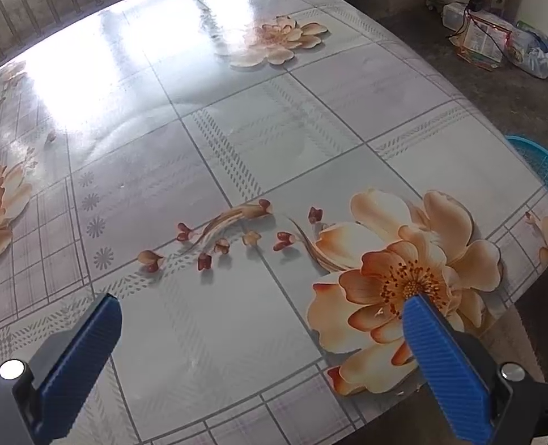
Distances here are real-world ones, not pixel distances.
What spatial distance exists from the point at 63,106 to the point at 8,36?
2167mm

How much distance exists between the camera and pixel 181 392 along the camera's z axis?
0.150 m

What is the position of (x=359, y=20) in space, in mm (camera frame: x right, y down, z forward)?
(95, -217, 324)

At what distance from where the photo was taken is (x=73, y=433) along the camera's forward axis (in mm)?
137

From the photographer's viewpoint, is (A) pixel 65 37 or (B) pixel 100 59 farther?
(A) pixel 65 37

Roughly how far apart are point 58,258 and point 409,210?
22.3 centimetres

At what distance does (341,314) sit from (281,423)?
2.38 inches

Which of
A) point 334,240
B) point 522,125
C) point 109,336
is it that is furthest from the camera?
point 522,125

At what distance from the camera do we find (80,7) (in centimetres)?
166.9

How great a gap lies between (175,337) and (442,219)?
161 mm

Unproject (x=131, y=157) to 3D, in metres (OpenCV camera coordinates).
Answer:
(-0.105, -0.047, 0.239)

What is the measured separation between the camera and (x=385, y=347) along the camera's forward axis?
0.507ft

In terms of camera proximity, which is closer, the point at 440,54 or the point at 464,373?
the point at 464,373

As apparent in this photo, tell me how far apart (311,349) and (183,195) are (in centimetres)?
12.3

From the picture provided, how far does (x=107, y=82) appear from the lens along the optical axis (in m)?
0.300

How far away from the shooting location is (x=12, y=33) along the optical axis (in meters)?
1.499

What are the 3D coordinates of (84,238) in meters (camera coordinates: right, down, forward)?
(-0.124, 0.012, 0.205)

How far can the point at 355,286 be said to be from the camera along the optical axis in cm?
17.2

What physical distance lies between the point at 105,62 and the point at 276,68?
197mm

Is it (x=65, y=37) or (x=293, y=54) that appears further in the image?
(x=65, y=37)

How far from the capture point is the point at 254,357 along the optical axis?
0.158 meters

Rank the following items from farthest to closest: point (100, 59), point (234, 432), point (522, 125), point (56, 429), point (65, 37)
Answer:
point (522, 125)
point (65, 37)
point (100, 59)
point (234, 432)
point (56, 429)

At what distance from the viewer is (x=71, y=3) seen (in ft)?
5.277
